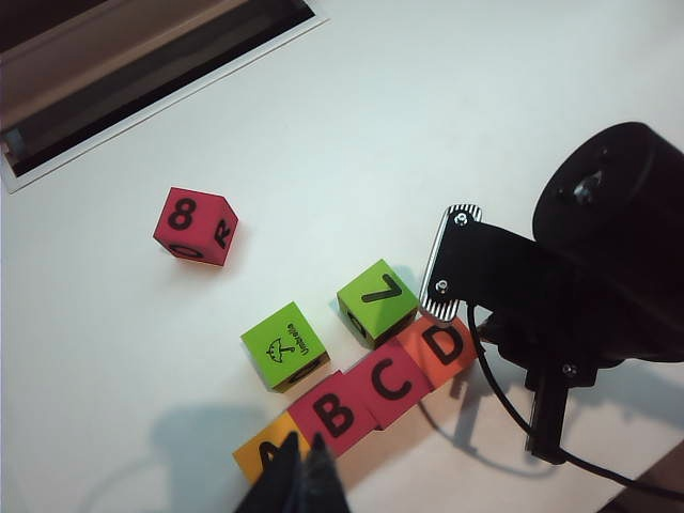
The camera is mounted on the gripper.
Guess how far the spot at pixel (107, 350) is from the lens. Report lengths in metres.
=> 0.446 metres
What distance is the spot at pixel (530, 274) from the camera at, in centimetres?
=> 26.8 centimetres
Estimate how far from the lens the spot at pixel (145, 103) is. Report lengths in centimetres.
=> 54.0 centimetres
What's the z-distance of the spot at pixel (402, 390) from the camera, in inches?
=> 14.7 inches
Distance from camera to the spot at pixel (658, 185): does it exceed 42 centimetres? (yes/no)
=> no
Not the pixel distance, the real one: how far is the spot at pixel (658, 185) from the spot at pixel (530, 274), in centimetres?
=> 10.1 centimetres
